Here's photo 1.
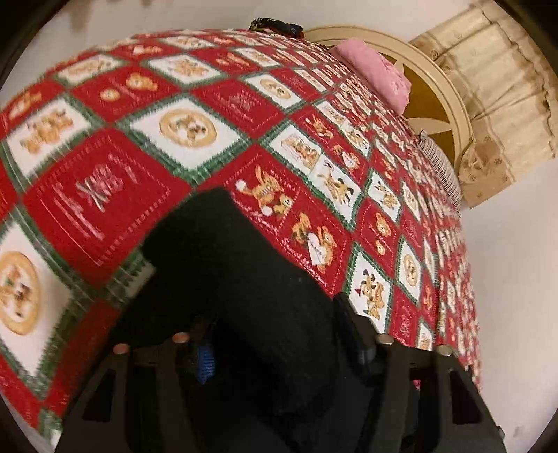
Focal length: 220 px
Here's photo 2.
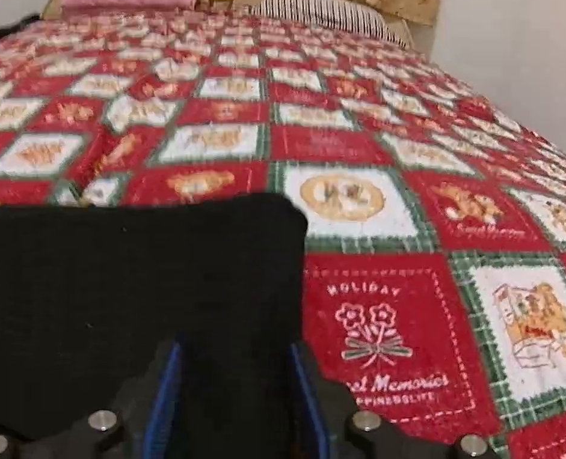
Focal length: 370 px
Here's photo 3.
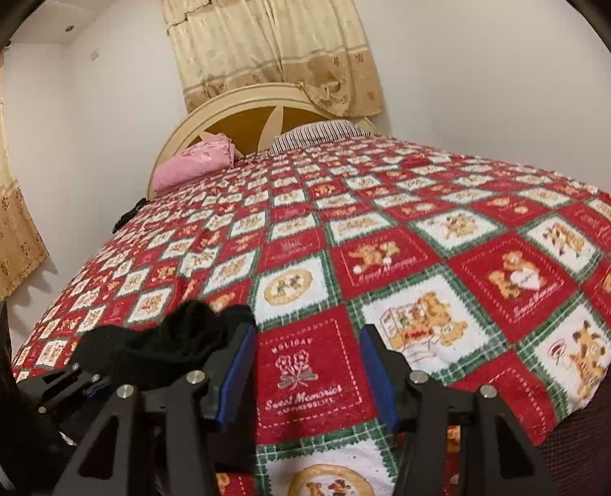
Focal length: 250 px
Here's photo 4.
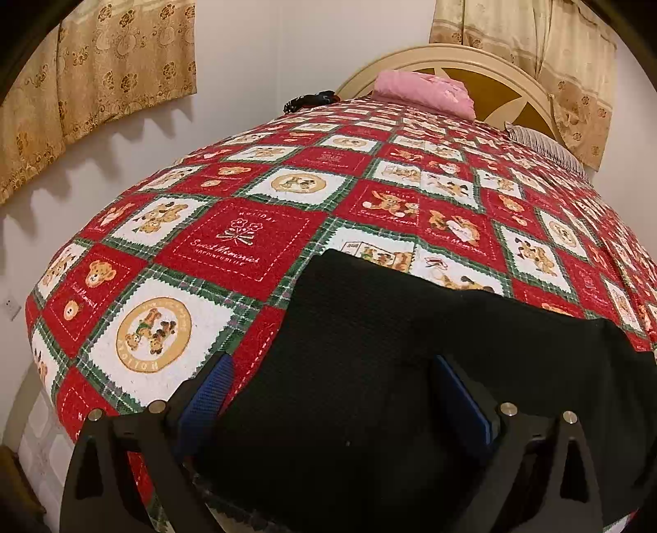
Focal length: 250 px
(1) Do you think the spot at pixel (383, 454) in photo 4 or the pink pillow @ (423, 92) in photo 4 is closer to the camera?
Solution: the spot at pixel (383, 454) in photo 4
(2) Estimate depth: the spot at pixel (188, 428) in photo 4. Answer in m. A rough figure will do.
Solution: ~0.06 m
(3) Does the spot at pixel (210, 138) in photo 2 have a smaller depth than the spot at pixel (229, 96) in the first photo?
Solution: no
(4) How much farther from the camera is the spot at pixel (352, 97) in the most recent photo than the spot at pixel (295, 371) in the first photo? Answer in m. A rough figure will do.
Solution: 1.31 m
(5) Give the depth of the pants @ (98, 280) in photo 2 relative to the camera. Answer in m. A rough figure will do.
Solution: ~0.14 m
